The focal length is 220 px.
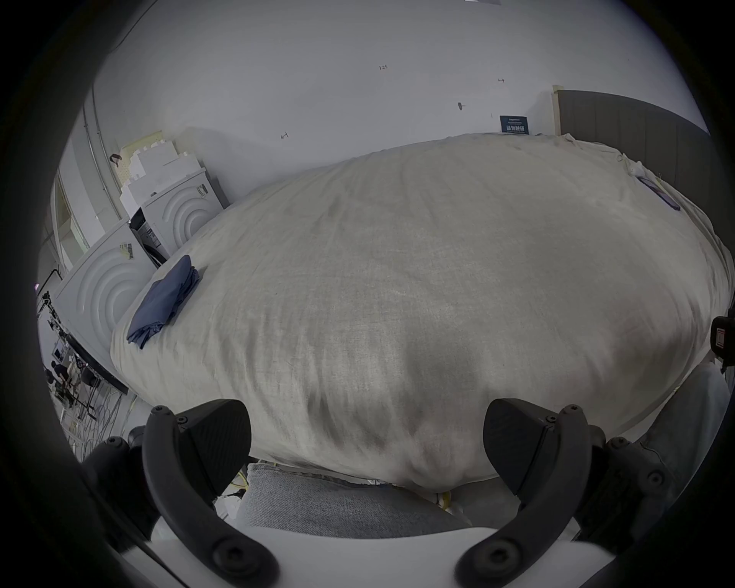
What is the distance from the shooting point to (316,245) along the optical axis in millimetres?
290

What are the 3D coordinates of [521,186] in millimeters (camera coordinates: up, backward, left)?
(184, -278, -261)

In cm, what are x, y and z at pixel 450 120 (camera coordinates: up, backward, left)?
(90.6, -83.7, -42.9)

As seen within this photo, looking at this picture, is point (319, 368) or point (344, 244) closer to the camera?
point (319, 368)

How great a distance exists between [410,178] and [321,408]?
426 millimetres

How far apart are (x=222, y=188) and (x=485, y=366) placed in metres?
1.783

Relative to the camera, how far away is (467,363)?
0.413ft

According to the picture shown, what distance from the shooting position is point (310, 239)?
0.311m

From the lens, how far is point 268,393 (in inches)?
6.12

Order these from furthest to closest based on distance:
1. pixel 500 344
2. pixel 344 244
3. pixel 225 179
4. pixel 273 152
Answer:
pixel 225 179 → pixel 273 152 → pixel 344 244 → pixel 500 344

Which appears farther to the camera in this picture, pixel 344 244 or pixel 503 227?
pixel 344 244

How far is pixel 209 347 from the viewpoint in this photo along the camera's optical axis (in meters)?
0.204

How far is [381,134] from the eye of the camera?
94.8 centimetres

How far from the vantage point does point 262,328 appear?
7.86 inches

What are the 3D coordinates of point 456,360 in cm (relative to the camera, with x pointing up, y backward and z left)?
(-4.3, -13.0, -5.7)

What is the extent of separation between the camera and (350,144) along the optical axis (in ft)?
3.302

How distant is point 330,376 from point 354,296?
7.6cm

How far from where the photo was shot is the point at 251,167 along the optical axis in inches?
43.90

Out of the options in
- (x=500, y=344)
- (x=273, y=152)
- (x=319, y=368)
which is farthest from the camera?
(x=273, y=152)

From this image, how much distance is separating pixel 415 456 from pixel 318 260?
8.88 inches

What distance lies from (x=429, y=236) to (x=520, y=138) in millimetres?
953

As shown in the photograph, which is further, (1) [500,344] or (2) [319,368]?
(2) [319,368]

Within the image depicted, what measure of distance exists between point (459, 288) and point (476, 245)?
6.8 cm
